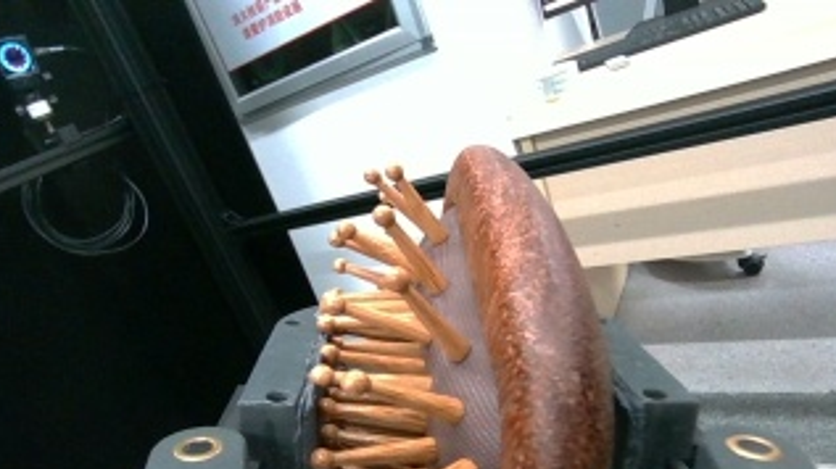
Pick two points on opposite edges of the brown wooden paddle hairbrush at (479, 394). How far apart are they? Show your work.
Physical size ~ 4.2 cm
Edge pixels: (312, 381), (611, 405)
Size in pixels = sqrt((611 - 312)**2 + (405 - 381)**2) = 300 px
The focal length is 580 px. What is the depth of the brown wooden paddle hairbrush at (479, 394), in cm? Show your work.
Distance = focal length * physical size / size in pixels = 580 * 4.2 / 300 = 8.1 cm
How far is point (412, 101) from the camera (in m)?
1.312
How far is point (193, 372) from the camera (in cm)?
155.3
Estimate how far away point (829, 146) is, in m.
1.026
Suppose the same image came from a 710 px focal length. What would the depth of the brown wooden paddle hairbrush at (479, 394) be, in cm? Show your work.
Distance = focal length * physical size / size in pixels = 710 * 4.2 / 300 = 9.9 cm
